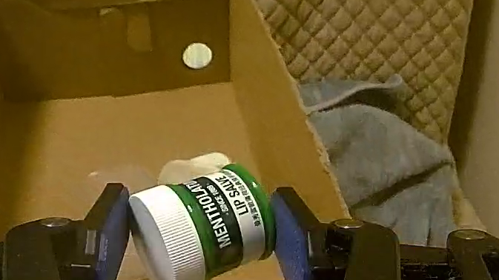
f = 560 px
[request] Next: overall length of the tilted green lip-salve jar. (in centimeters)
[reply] 3.5 centimetres
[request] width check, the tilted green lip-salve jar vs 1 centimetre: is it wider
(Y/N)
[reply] Y
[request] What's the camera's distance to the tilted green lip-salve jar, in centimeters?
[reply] 12.4 centimetres
